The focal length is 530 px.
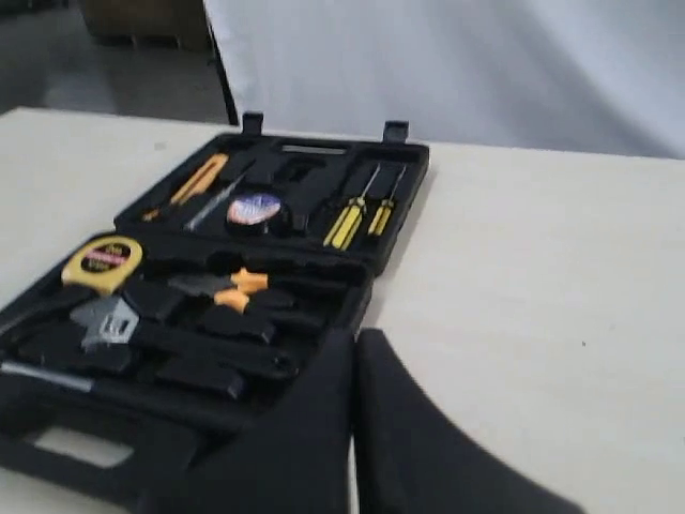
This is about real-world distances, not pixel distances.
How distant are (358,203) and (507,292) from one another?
0.541 ft

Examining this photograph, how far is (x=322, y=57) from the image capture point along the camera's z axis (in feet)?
3.564

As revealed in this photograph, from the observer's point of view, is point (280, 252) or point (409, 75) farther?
point (409, 75)

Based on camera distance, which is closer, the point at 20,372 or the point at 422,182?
the point at 20,372

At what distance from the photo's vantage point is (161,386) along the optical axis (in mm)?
342

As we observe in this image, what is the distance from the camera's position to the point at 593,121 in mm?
926

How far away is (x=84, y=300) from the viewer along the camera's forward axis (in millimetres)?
420

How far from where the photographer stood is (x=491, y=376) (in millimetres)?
352

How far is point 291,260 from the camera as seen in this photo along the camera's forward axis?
1.412 ft

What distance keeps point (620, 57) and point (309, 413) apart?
96.5cm

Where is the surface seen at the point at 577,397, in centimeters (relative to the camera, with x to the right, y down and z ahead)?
(14.7, 10.1, 33.2)

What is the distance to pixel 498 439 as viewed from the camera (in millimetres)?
313

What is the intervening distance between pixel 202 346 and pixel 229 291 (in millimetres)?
62

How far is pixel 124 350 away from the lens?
36.8 centimetres

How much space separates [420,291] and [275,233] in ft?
0.463

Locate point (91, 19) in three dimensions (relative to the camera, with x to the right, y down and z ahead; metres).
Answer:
(-2.063, -1.782, 4.399)

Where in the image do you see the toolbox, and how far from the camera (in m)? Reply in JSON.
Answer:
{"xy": [409, 196], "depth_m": 0.518}

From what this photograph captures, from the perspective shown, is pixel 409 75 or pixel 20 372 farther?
pixel 409 75
